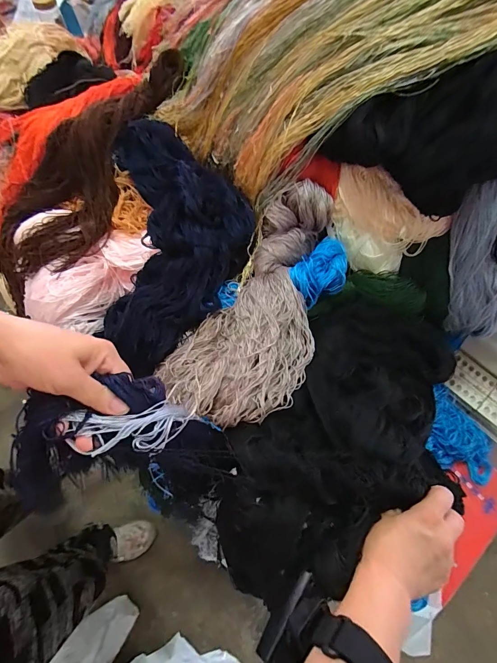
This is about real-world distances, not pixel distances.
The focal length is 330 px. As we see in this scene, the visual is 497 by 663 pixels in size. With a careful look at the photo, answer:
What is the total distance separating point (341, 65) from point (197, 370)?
35.2cm

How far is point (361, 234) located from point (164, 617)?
42.53 inches

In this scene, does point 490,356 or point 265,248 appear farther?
point 490,356

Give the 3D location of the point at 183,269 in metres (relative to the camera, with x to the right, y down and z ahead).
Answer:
(-0.083, -0.079, 0.431)

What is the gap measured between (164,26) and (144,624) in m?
1.380

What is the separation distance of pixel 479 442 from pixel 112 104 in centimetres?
75.6

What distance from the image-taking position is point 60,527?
93.0cm

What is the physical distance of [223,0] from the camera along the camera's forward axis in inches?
18.37

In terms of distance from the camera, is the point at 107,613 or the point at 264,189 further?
the point at 107,613

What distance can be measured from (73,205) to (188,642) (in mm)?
1071

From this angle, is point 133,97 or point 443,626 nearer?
point 133,97

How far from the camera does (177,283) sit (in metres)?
0.428

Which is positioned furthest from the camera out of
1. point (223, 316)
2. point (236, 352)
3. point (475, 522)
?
point (475, 522)

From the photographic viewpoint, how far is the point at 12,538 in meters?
0.905

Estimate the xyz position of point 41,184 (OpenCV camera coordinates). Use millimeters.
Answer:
(-318, -226, 514)

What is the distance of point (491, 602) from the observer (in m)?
0.940

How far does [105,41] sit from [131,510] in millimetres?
1234

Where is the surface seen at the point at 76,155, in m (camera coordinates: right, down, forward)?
(-0.263, -0.270, 0.512)

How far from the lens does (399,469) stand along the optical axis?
33.6cm

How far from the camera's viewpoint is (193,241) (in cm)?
44.4

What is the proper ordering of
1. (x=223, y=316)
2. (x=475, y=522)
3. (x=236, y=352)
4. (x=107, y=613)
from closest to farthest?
(x=236, y=352) → (x=223, y=316) → (x=475, y=522) → (x=107, y=613)

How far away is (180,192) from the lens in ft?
1.481

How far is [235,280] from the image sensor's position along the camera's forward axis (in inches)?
17.63
